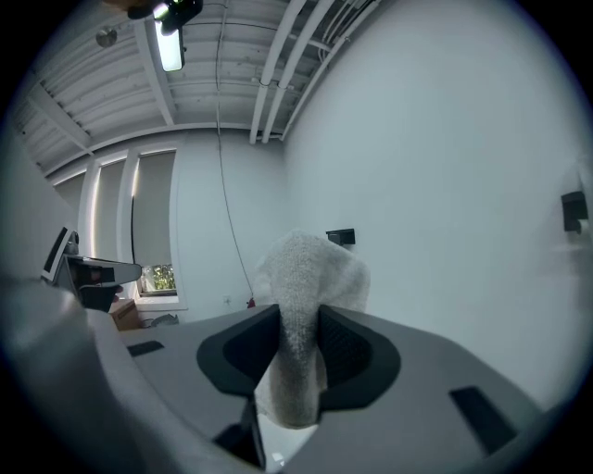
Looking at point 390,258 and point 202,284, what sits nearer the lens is point 390,258.
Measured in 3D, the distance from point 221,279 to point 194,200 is 1.0 m.
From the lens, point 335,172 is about 0.9 m away.
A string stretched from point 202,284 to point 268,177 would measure 1.6 m.
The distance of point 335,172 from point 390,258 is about 0.7 m.
